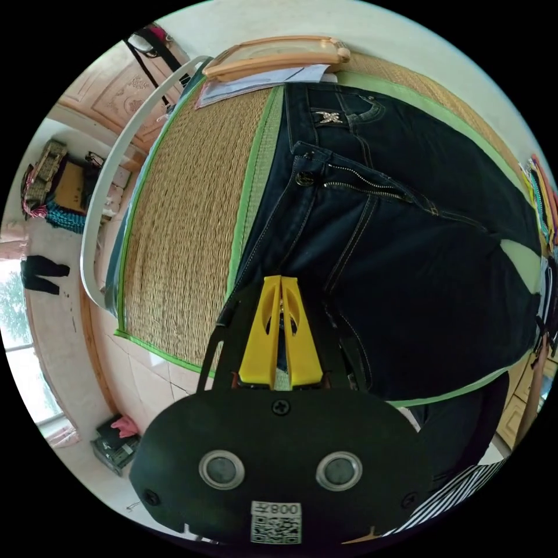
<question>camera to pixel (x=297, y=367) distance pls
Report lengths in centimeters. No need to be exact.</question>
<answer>Close to 7 cm.</answer>
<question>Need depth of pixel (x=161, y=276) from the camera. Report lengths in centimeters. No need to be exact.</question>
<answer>Roughly 23 cm from the viewpoint.</answer>
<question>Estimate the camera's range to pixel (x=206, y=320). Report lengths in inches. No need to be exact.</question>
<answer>9 in, roughly.</answer>
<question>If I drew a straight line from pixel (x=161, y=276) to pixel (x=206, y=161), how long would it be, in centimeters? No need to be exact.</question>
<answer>My estimate is 22 cm.</answer>
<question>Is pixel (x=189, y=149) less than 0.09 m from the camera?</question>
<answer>No.</answer>
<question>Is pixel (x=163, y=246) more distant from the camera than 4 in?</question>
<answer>Yes.</answer>
